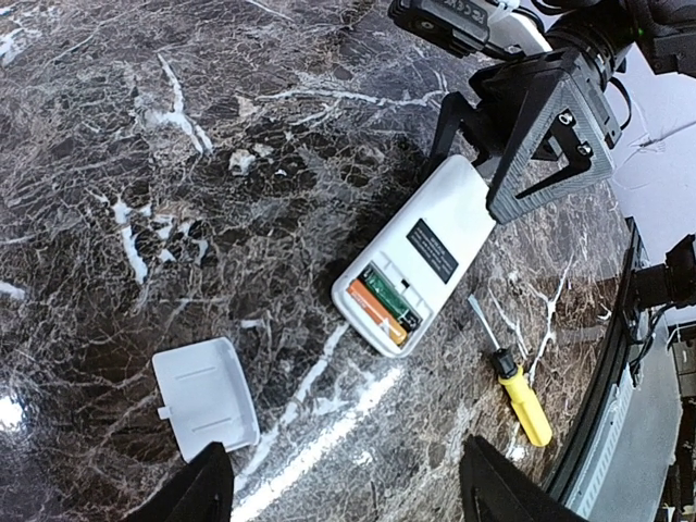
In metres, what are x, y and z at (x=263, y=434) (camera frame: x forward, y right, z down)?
(0.155, -0.034, 0.078)

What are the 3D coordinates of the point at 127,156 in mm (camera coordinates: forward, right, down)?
(153, -100, -50)

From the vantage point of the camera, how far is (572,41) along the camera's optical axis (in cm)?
17.6

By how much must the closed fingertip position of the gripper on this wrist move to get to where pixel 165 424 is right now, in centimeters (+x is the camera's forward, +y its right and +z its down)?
(4.2, -7.5, 1.3)

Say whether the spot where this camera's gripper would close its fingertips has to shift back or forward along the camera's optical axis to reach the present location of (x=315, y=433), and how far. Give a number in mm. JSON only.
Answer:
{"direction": "forward", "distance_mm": 75}

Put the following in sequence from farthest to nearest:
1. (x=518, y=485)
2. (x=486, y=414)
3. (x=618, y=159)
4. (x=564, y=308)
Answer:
(x=618, y=159) > (x=564, y=308) > (x=486, y=414) > (x=518, y=485)

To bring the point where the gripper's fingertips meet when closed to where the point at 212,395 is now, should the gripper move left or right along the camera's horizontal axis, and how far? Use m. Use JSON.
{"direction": "left", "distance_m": 0.056}

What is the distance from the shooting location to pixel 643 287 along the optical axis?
1.433ft

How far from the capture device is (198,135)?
0.572 ft

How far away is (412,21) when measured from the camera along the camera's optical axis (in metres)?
0.182

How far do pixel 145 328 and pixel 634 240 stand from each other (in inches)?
30.12

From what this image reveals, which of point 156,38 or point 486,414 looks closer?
point 156,38

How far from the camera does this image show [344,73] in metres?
0.241

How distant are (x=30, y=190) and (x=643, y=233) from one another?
0.900 m

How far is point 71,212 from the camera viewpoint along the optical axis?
0.133 m

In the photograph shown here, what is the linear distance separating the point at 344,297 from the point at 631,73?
26.95 inches

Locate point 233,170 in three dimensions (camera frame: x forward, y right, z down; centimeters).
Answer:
(18.0, -5.3, -4.7)

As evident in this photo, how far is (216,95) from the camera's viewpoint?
185mm

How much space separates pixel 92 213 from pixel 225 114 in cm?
8.8

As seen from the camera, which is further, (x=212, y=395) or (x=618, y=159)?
(x=618, y=159)

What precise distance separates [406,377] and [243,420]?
3.82 inches

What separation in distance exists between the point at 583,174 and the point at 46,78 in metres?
0.284

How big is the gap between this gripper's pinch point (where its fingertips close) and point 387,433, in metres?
0.105

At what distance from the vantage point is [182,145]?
169 millimetres

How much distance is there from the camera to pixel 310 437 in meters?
0.165

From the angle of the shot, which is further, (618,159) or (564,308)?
(618,159)

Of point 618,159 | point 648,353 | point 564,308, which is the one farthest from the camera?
point 618,159
